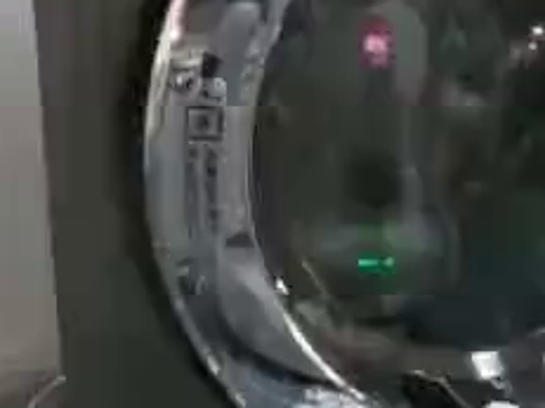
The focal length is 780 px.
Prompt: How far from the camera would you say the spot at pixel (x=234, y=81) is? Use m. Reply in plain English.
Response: 0.483 m, roughly.

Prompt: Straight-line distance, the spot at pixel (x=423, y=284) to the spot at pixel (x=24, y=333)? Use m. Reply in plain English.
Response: Around 0.926 m, point to point.

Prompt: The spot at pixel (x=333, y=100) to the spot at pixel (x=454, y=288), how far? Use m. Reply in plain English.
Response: Looks like 0.169 m.

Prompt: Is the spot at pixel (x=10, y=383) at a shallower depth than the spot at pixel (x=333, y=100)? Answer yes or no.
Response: No

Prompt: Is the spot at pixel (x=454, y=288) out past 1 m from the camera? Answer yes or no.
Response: No

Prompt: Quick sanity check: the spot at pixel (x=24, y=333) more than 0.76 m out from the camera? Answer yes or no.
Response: Yes

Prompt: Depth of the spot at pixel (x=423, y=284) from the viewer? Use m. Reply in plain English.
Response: It's roughly 0.584 m from the lens.

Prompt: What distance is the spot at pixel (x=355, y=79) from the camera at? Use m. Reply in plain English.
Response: It's about 0.548 m away.

